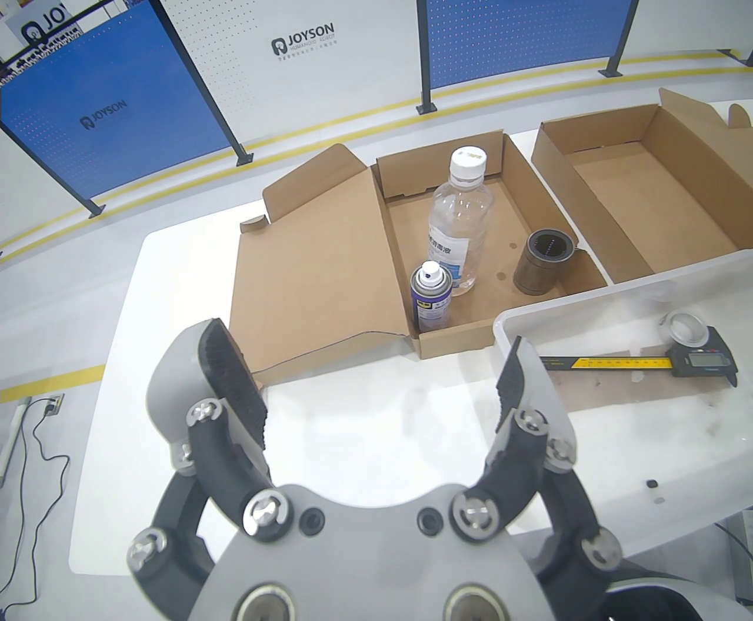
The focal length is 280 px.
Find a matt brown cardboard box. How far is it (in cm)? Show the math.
Position in the image: (322, 290)
Endpoints: (236, 275), (565, 220)
Apparent size = sqrt((565 - 236)**2 + (275 - 220)**2) = 334 px
True size ~ 49.2 cm
Distance from the camera = focal length * true size / apparent size = 280 * 49.2 / 334 = 41.2 cm
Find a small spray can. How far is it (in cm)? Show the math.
Position in the image: (430, 281)
Endpoints: (411, 296), (450, 296)
Apparent size = 450 - 411 = 39 px
True size ~ 4.1 cm
Distance from the camera = focal length * true size / apparent size = 280 * 4.1 / 39 = 29.4 cm
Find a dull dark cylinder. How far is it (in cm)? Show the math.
Position in the image: (547, 251)
Endpoints: (523, 292), (559, 231)
Apparent size = sqrt((559 - 523)**2 + (292 - 231)**2) = 71 px
True size ~ 8.2 cm
Distance from the camera = focal length * true size / apparent size = 280 * 8.2 / 71 = 32.3 cm
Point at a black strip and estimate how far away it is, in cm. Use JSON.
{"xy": [244, 158], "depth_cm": 225.8}
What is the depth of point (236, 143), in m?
2.18
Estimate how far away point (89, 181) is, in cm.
227.1
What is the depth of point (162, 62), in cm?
166.1
